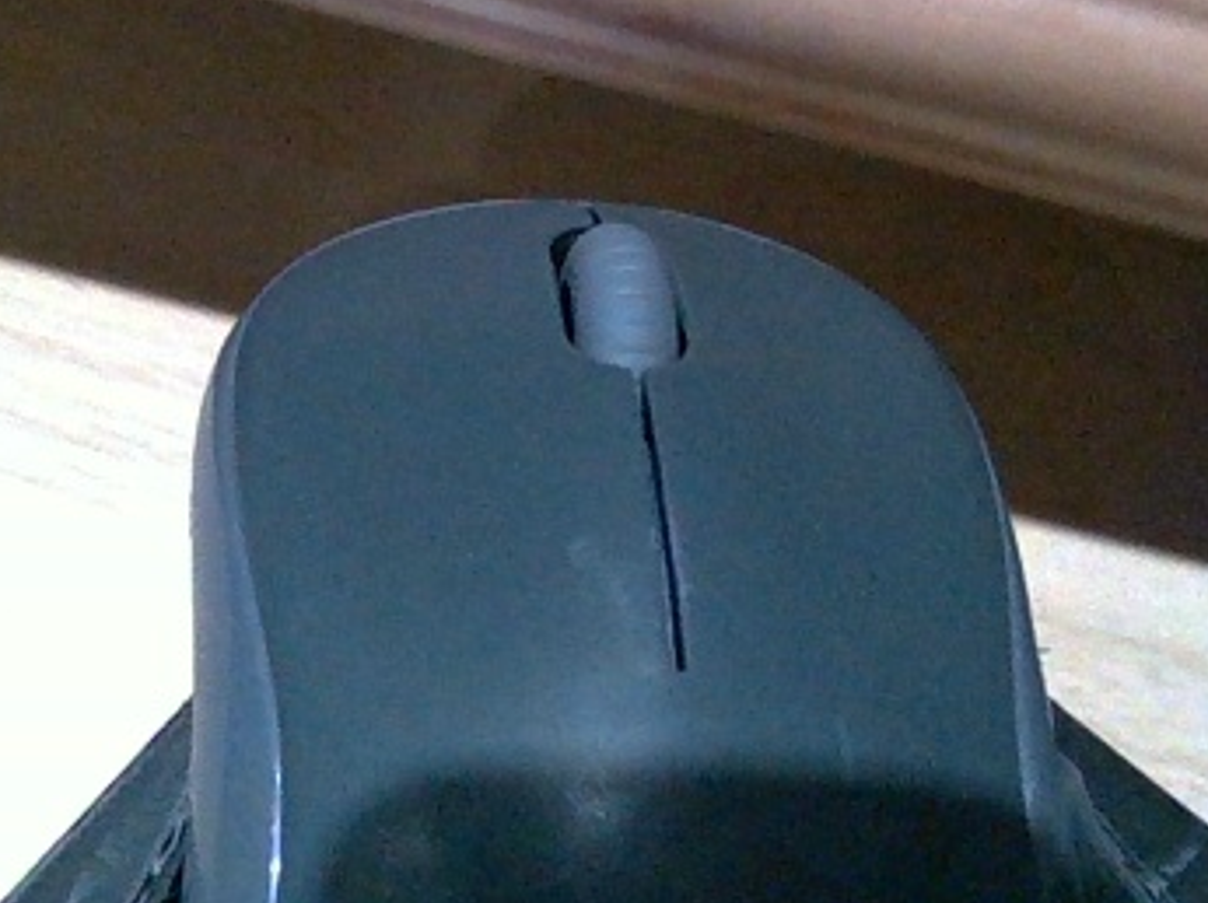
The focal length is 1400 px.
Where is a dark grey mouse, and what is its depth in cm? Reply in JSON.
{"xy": [632, 897], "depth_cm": 7.3}
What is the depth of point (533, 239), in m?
0.100
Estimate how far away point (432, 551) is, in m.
0.083
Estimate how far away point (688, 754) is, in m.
0.077
